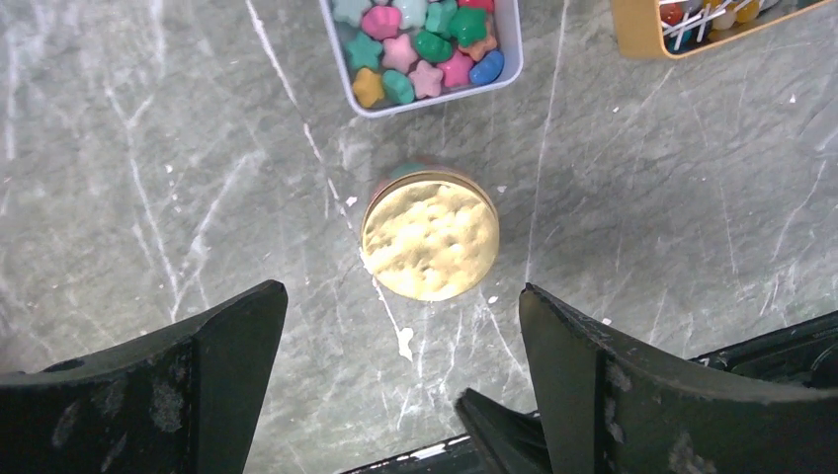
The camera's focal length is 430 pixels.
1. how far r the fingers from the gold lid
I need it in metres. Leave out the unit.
0.106
